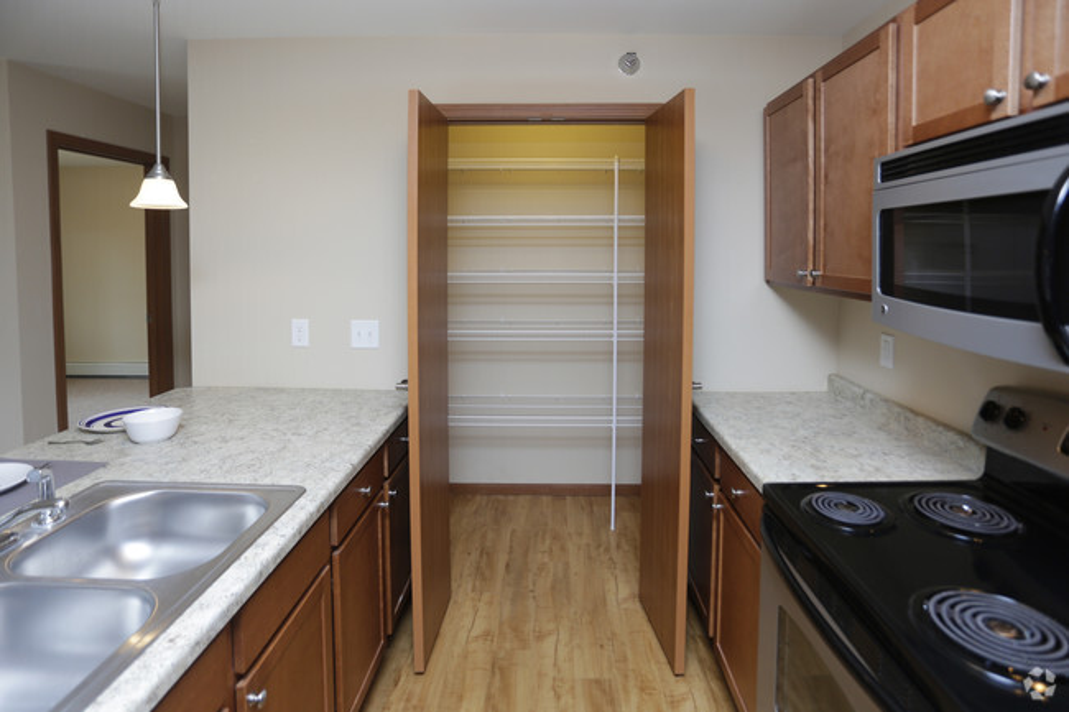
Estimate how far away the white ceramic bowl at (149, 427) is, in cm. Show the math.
Endpoints: (123, 427), (182, 415)
Actual size ≈ 16.8 cm
Size in pixels = √((182 - 123)² + (427 - 415)²) = 60 px
Focal length ≈ 640 px
Depth = focal length · actual size / size in pixels = 640 · 16.8 / 60 = 179.2 cm
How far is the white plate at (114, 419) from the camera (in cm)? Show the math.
Endpoints: (79, 421), (146, 409)
Actual size ≈ 20.8 cm
Size in pixels = √((146 - 79)² + (421 - 409)²) = 68 px
Depth = focal length · actual size / size in pixels = 640 · 20.8 / 68 = 195.8 cm
